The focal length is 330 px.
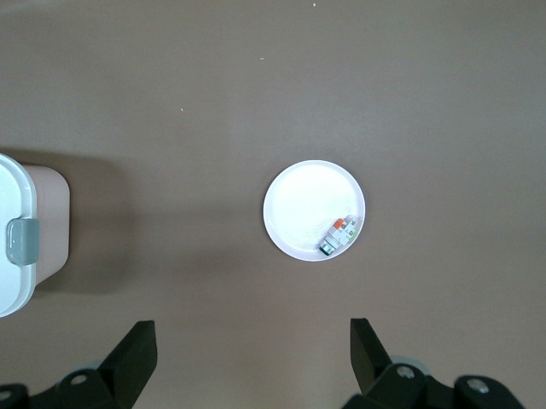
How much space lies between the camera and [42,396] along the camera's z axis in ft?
0.34

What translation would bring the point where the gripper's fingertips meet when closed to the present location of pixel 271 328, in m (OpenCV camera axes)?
(0.005, 0.178, 0.474)

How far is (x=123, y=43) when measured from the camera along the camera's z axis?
1.874ft

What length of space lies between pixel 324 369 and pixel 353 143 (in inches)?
17.43

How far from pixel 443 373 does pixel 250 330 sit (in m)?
0.40

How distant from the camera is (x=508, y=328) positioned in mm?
648

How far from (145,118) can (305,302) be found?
0.45 m

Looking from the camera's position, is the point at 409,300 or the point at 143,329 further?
the point at 409,300

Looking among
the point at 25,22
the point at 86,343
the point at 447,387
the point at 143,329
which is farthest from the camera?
the point at 86,343

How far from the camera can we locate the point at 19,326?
0.63 m

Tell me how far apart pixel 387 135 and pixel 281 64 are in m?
0.23

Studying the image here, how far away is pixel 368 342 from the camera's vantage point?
0.409 feet

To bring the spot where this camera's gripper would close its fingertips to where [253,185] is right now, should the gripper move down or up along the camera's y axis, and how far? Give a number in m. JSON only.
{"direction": "up", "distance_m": 0.097}

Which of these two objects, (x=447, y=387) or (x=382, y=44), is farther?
(x=382, y=44)

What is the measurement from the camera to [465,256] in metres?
0.63

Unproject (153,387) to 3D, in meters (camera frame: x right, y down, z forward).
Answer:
(-0.239, 0.359, 0.646)

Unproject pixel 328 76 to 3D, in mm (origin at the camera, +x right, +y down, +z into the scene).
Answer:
(96, -231, 586)

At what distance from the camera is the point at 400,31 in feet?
1.90

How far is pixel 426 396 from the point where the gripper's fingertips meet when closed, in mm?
87

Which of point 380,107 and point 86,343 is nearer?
point 380,107

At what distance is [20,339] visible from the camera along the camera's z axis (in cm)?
62.9

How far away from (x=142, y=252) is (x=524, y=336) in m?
0.76

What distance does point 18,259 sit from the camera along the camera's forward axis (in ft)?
1.48

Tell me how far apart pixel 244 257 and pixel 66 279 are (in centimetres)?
33.9

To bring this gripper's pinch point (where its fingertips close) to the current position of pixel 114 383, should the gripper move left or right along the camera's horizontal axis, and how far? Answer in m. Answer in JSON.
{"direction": "left", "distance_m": 0.044}

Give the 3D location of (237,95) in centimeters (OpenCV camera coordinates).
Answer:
(-6.6, -19.7, 58.6)

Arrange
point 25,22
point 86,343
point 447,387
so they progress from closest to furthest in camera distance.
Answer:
point 447,387
point 25,22
point 86,343
